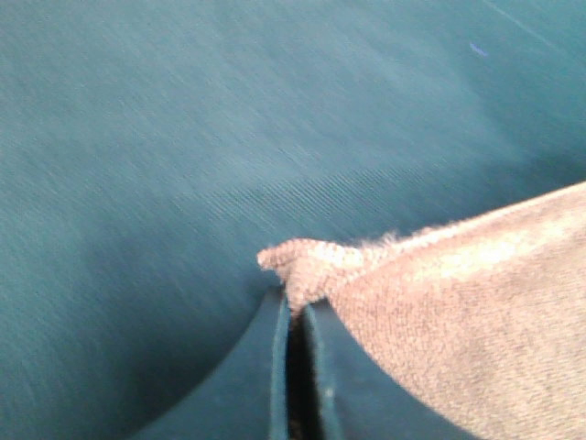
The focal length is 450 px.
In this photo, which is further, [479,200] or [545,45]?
[545,45]

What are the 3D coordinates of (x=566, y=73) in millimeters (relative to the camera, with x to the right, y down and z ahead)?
(191, -88, 317)

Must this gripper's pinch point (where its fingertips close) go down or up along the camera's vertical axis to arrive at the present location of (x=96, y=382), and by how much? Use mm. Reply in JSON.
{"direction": "down", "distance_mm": 28}

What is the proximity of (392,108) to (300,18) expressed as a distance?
82 mm

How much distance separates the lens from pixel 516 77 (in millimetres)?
300

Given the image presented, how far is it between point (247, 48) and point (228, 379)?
213mm

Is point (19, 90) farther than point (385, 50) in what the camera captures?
No

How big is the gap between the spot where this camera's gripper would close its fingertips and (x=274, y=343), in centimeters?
3.4

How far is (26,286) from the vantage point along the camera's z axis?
160 mm

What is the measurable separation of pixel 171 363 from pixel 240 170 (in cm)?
8.9

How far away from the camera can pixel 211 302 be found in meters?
0.172

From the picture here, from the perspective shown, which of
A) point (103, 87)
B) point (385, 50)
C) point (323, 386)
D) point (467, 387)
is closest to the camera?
point (323, 386)

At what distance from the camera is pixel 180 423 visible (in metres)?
0.061

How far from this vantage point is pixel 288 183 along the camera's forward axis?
21.0 centimetres

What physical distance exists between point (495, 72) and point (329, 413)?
289 mm

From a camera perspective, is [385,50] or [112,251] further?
[385,50]

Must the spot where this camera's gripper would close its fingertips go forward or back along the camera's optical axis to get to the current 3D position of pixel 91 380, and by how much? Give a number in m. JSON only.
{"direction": "forward", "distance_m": 0.028}

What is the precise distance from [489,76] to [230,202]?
0.198 metres

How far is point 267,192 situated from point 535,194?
0.479 feet

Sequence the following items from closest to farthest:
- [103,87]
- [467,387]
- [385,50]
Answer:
[467,387], [103,87], [385,50]

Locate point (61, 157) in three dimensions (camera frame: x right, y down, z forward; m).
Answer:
(-0.095, -0.018, 0.189)

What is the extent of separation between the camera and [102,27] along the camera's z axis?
0.769ft

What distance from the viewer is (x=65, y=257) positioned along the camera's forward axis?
0.553 ft

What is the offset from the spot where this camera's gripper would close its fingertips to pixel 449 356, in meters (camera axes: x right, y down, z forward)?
(0.059, 0.027, 0.049)

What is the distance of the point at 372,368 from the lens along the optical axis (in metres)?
0.079

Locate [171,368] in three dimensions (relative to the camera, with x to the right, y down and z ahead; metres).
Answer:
(-0.041, 0.057, 0.155)

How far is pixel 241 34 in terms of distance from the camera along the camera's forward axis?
0.258 meters
